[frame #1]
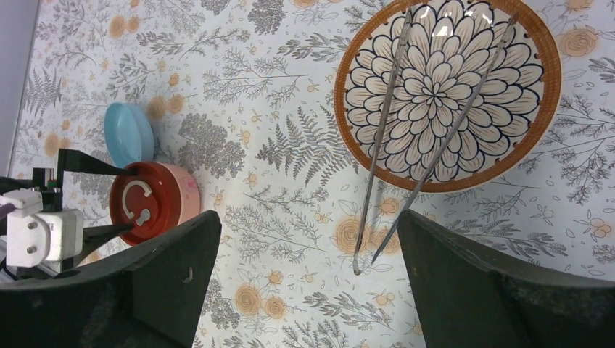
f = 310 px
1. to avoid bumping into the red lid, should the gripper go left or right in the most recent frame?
right
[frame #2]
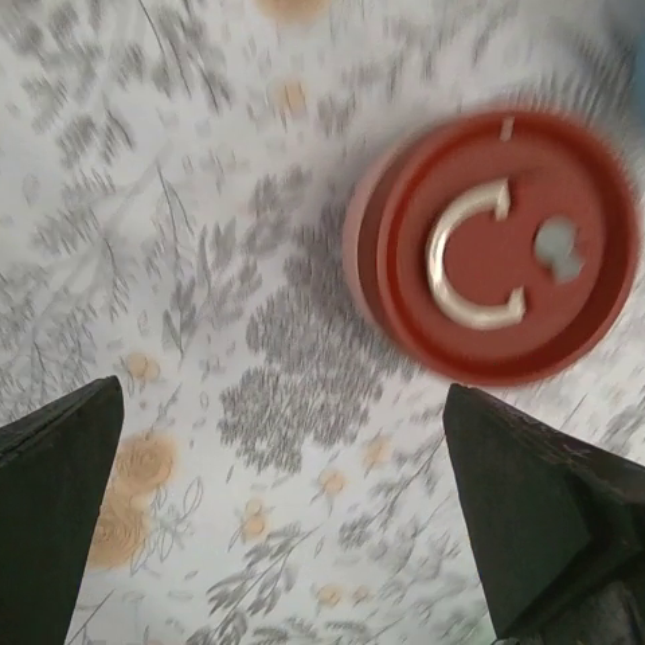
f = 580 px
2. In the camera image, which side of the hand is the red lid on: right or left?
right
